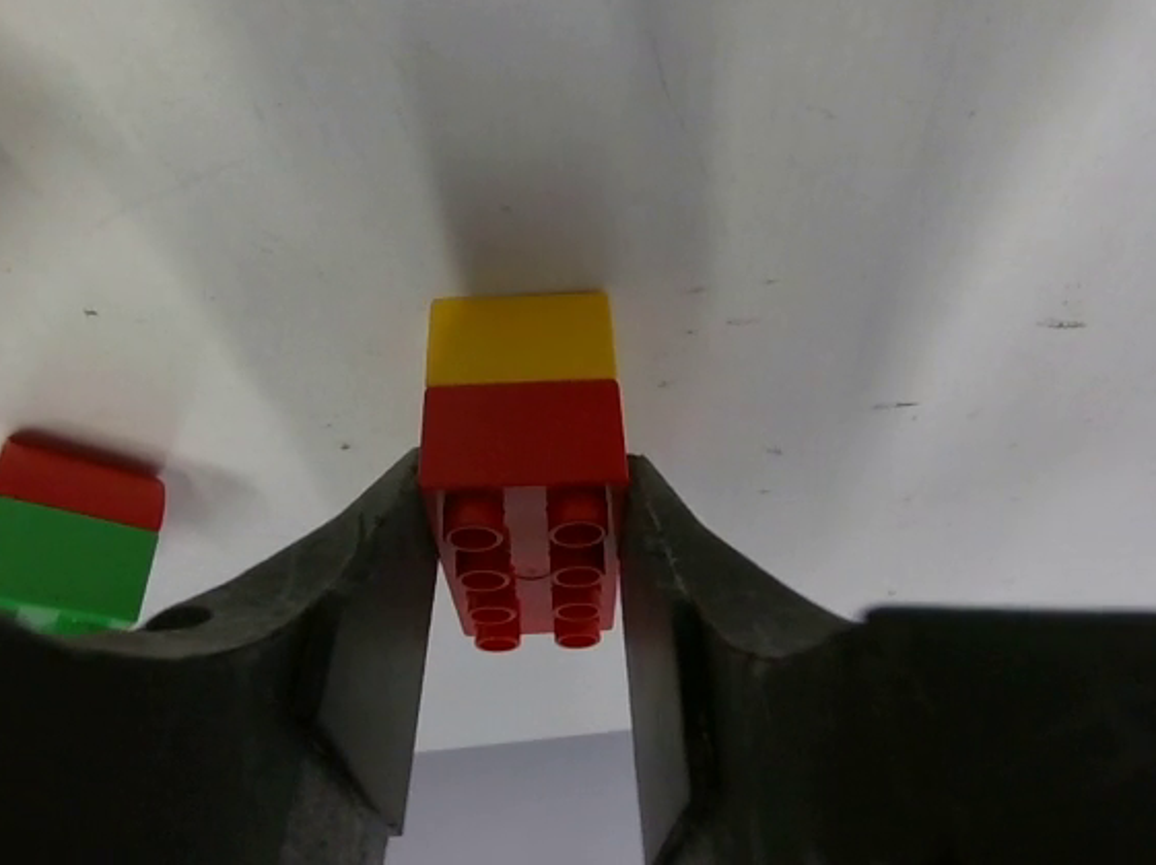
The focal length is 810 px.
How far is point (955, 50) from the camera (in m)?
0.110
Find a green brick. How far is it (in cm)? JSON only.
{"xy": [58, 567], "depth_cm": 14.9}
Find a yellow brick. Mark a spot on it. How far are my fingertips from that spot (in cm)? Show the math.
Where the fingertips would meet: at (529, 467), depth ≈ 14.9 cm
Yellow brick: at (512, 338), depth ≈ 13.6 cm
Ahead = object depth − fingertip depth = 13.6 − 14.9 = -1.3 cm
Right of the fingertips ≈ -0.2 cm
Down from the fingertips ≈ -2.3 cm
Straight-line distance = √(ahead² + right² + down²) = √((-1.3)² + (-0.2)² + (-2.3)²) = 2.6 cm
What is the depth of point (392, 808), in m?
0.104
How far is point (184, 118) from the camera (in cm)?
11.0
